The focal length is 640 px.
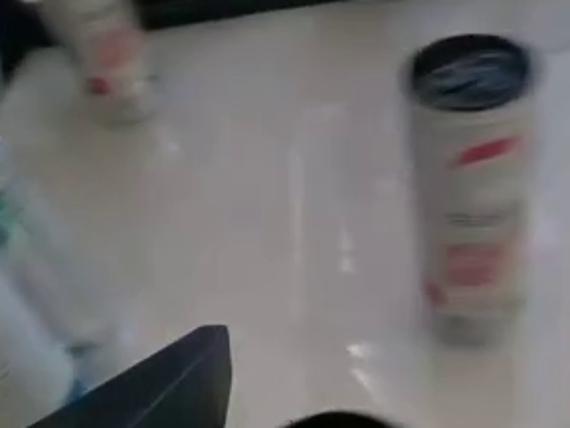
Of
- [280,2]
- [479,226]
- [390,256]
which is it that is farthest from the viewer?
[280,2]

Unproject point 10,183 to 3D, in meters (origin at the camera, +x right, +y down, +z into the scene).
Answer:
(-0.122, -0.013, 0.303)

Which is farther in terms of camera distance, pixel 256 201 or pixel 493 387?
pixel 256 201

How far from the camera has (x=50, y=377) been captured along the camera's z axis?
1.002ft

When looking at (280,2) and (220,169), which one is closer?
(220,169)

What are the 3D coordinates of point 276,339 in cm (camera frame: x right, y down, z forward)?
(-0.4, 7.3, 37.3)

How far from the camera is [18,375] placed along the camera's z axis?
28.9 centimetres

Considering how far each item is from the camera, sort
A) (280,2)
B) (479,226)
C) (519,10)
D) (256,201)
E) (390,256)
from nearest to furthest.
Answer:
(479,226)
(390,256)
(256,201)
(519,10)
(280,2)

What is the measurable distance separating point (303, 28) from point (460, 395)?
0.424 m

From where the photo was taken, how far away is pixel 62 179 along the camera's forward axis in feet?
1.754

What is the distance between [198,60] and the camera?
634 mm

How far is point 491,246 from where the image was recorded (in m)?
0.282

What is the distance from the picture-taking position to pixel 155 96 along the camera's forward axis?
576mm

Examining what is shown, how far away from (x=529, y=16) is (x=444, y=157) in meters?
0.390

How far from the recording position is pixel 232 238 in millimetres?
442

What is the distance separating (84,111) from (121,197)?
141 mm

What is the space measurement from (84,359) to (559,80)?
401 millimetres

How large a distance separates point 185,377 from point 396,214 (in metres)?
0.353

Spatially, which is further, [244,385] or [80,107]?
[80,107]

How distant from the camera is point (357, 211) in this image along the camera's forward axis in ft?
1.430

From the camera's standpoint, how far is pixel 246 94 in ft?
1.879

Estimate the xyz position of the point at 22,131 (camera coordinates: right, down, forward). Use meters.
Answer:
(-0.231, -0.073, 0.600)

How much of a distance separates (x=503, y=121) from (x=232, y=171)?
0.286m
